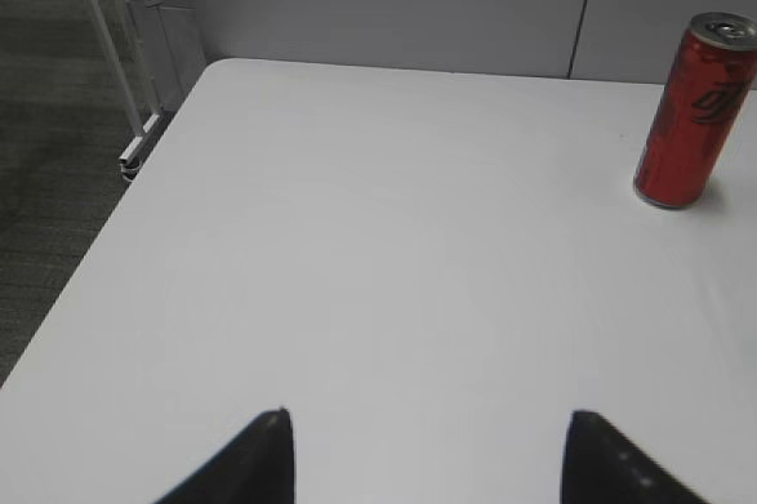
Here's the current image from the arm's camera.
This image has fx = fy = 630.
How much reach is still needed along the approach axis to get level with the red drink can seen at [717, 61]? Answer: 36.3 cm
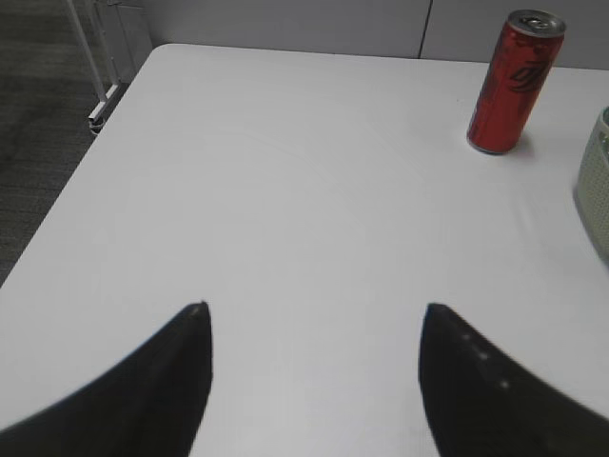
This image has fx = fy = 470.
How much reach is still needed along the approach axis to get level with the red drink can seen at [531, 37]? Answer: 36.1 cm
